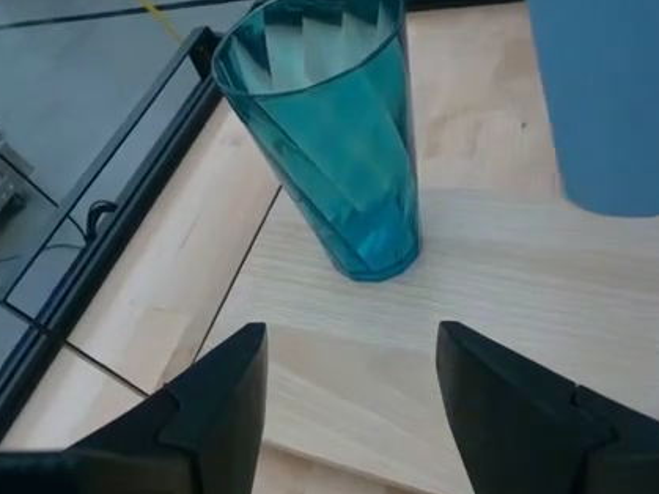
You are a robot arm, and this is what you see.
1. Hey, which is nearer the camera, point 488,217 or point 69,125?
Point 488,217.
2. Depth reading at point 633,96? Roughly is fine. Spell it out.
Eighteen centimetres.
3. How much is the distance from point 386,283 to point 633,96? Roughly is fine. Spell it out.
Eighteen centimetres.
4. Is it more than 24 centimetres from the camera to point 386,283? (yes/no)
Yes.
5. Distance between point 489,205 and point 488,217 please
Roughly is fine. Spell it out.
One centimetre.
6. Which is at less depth: point 121,379 or point 277,477?
Point 277,477.
7. How far is point 489,205 from me, looking through this camera? Roughly is fine. Spell it out.
Thirty-four centimetres.
